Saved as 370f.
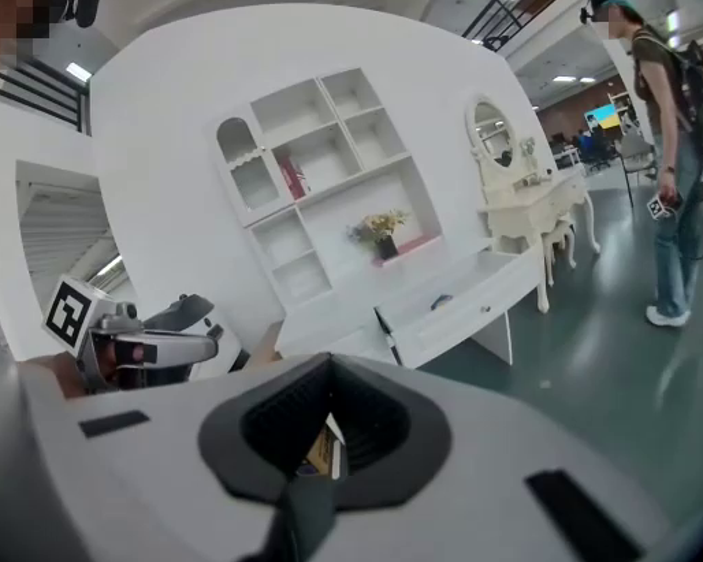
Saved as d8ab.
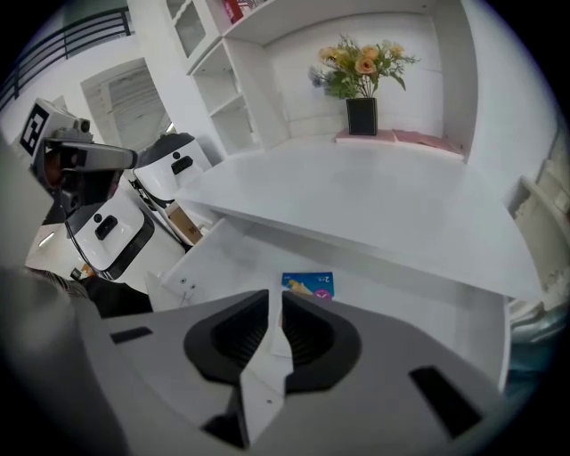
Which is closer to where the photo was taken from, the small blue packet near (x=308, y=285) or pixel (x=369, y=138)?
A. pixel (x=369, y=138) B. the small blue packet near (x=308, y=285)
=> B. the small blue packet near (x=308, y=285)
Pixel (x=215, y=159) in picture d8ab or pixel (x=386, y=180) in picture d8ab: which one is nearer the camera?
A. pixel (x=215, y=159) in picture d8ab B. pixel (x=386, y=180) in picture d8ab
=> B. pixel (x=386, y=180) in picture d8ab
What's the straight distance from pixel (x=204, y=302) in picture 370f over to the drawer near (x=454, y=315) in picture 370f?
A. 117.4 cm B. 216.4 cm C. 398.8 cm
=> A. 117.4 cm
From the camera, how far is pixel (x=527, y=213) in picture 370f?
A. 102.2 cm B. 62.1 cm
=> A. 102.2 cm
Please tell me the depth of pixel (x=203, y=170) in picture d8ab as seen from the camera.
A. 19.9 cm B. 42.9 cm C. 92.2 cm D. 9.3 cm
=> C. 92.2 cm
